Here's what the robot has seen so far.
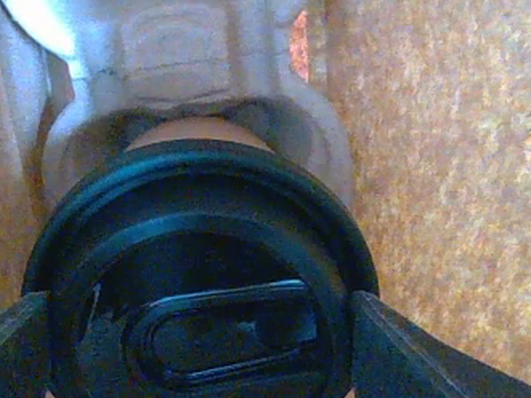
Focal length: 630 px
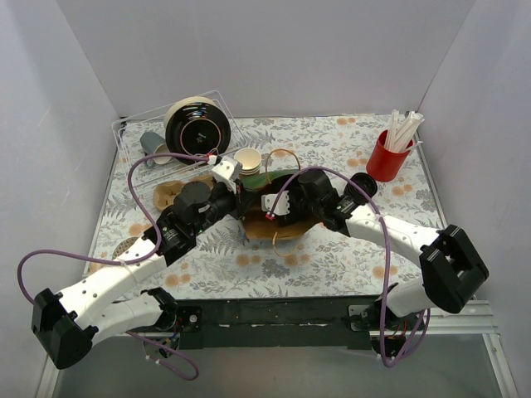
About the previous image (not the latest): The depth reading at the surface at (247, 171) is 10.2 centimetres.
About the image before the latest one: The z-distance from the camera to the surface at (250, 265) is 9.6 centimetres.
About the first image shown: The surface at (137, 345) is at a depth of 9.3 centimetres.
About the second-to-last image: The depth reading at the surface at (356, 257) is 10.7 centimetres.
